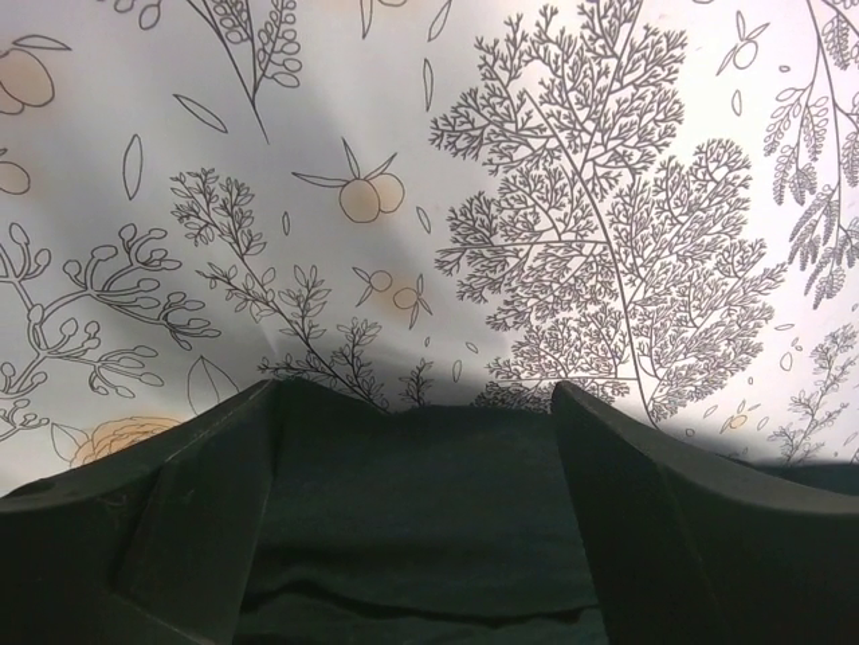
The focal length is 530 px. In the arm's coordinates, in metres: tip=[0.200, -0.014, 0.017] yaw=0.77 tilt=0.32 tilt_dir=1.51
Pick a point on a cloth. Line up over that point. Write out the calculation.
Cloth: at (400, 204)
Going straight down, the gripper lands at: (407, 370)
Gap right in the image ≈ -0.001 m
Gap up in the image ≈ 0.054 m
Image right, in the arm's axes = (cos(yaw), sin(yaw)) = (cos(0.77), sin(0.77)) = (0.718, 0.696)
Image up, in the arm's axes = (-sin(yaw), cos(yaw)) = (-0.696, 0.718)
Move = gap right · image right + gap up · image up = -0.001 · (0.718, 0.696) + 0.054 · (-0.696, 0.718) = (-0.038, 0.038) m
Target = tip + move = (0.200, -0.014) + (-0.038, 0.038) = (0.162, 0.024) m
Distance to move = √((-0.038)² + 0.038²) = 0.054 m
Lined up already (within 0.02 m)? 0.054 ≥ 0.02, so no
